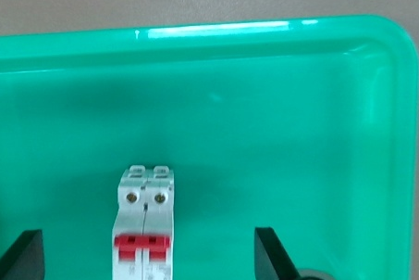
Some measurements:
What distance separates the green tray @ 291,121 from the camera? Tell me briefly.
Estimated at 259 millimetres.
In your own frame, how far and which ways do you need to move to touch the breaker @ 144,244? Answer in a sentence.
Move 4 millimetres left, 23 millimetres down and 35 millimetres forward.
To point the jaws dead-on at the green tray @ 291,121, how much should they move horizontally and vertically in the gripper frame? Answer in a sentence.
Jog 98 millimetres right and 36 millimetres up.
